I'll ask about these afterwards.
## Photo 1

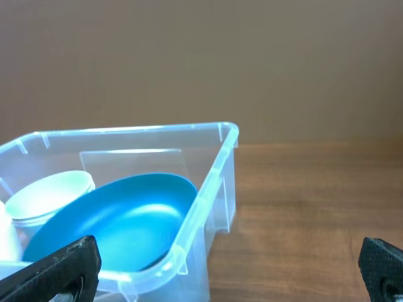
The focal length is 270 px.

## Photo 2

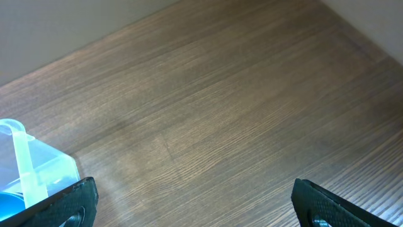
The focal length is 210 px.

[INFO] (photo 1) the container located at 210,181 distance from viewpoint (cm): 24
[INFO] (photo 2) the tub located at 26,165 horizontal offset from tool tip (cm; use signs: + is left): 20
